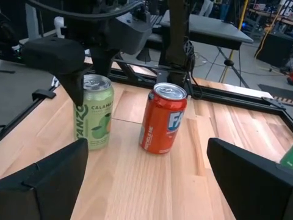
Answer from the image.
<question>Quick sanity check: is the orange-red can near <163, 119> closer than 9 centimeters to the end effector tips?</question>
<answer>No.</answer>
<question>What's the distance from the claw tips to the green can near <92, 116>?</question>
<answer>20.7 centimeters.</answer>
